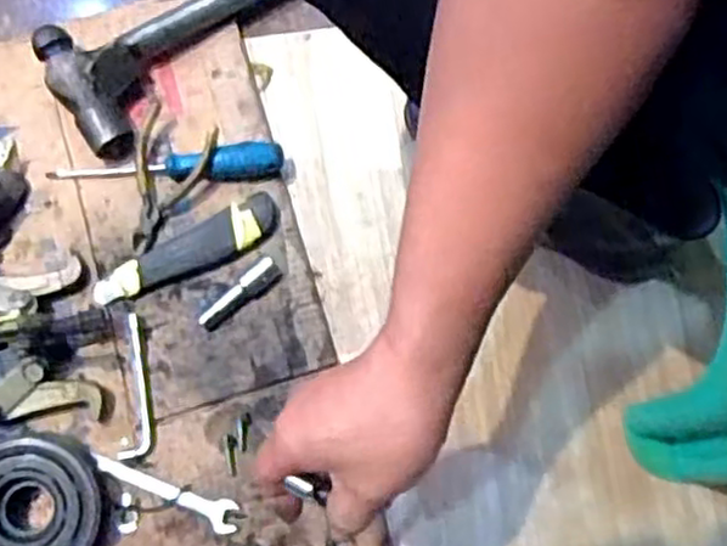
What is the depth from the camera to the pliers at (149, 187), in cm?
69.2
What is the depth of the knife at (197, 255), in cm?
68.6
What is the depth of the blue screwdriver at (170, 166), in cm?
69.7
